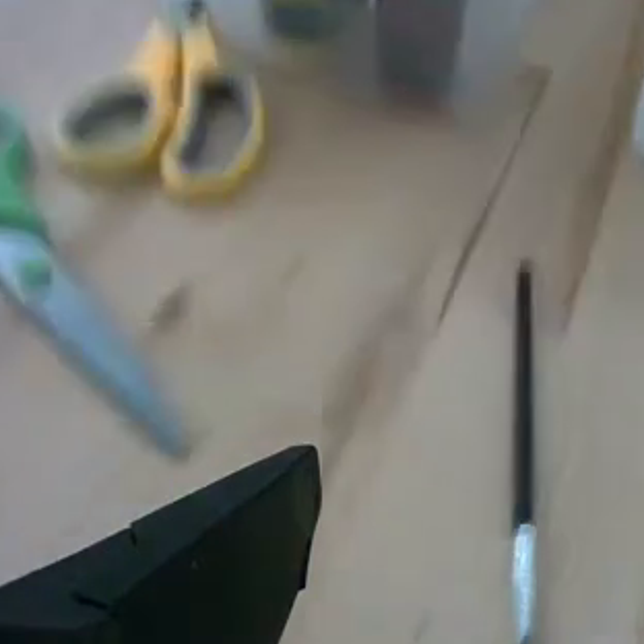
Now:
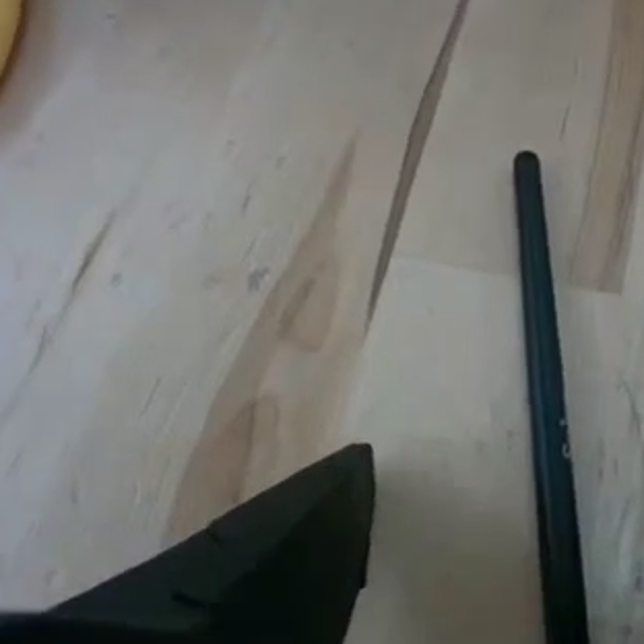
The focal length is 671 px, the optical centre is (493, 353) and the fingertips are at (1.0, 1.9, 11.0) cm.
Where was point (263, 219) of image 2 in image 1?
[383, 272]
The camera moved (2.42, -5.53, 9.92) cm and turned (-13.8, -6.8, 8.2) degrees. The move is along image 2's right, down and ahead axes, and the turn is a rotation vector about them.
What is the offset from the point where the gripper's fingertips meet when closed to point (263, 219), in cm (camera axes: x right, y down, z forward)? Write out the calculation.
Match in image 1: (383, 272)
Lens distortion: small
Corrected for the turn = (383, 272) rotated by (13.8, 6.8, -8.2) degrees = (437, 114)
Disparity in x = 437 - 263 = 174 px
Pixels from centre = 437 - 493 = -56 px
Depth = (focal length * move right - pixels from centre * move ahead) / disparity = (671 * 2.42 - (-56) * 9.92) / 174 = (1623.82 - (-555.52)) / 174 = 2179.34 / 174 = 12.5 cm
Right of the camera = (x - centre x) * depth / focal length = (263 - 493) * 12.5 / 671 = -4.3 cm
Down from the camera = (y - centre y) * depth / focal length = (219 - 353) * 12.5 / 671 = -2.5 cm
Offset = (right, down, depth) - fingertips = (-4.3, -2.5, 12.5) - (1.0, 1.9, 11.0) = (-5.3, -4.4, 1.5) cm
Is that point where the fingertips would close? no
